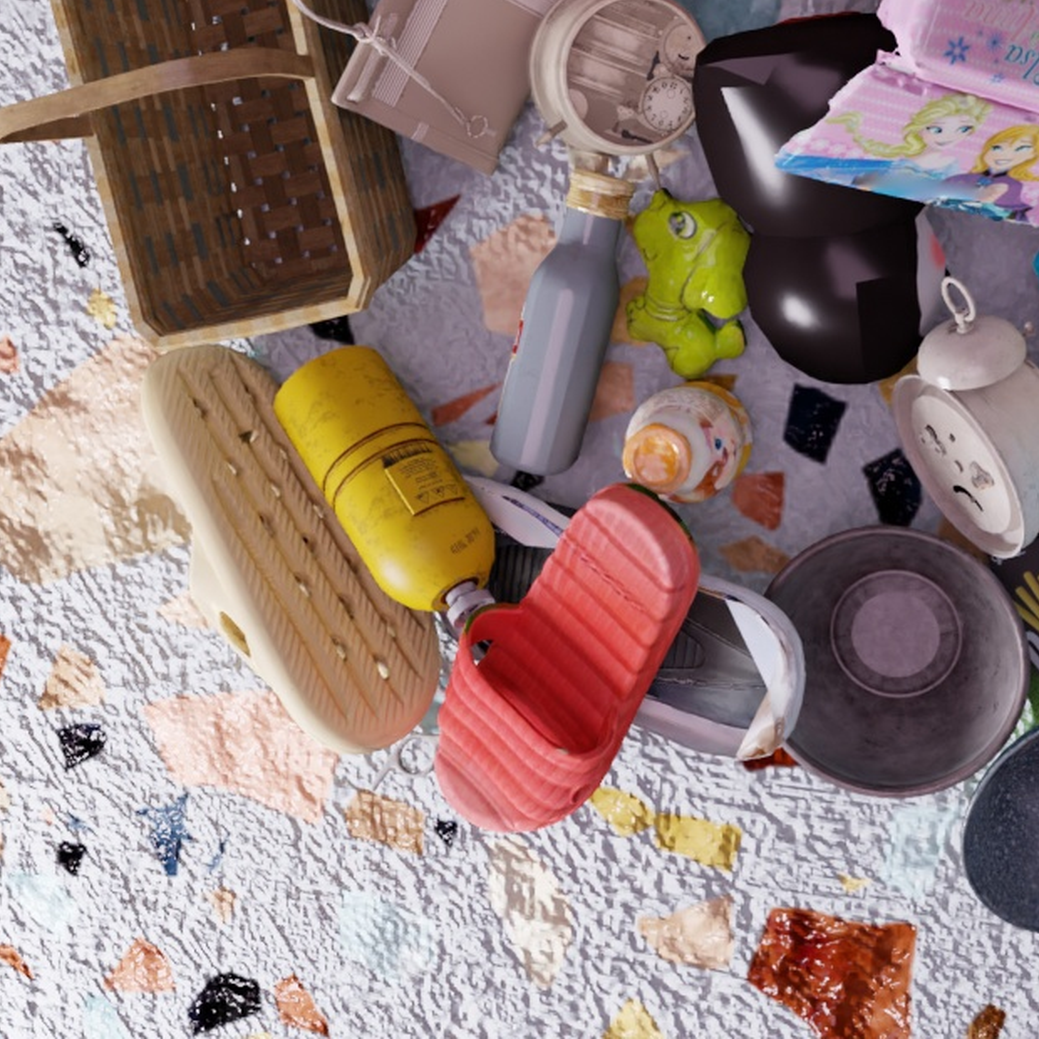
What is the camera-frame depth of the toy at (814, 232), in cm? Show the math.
Opposite edges: (781, 21), (861, 383)
Physical span across the view ≈ 18.5 cm
Apparent span = sqrt((861 - 781)^2 + (383 - 21)^2) = 371 px
Focal length ≈ 1540 px
Depth = focal length * physical span / apparent span = 1540 * 18.5 / 371 = 76.8 cm
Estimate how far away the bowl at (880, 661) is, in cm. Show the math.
Opposite edges: (896, 527), (896, 797)
Physical span across the view ≈ 14.5 cm
Apparent span = 797 - 527 = 270 px
Depth = focal length * physical span / apparent span = 1540 * 14.5 / 270 = 82.7 cm
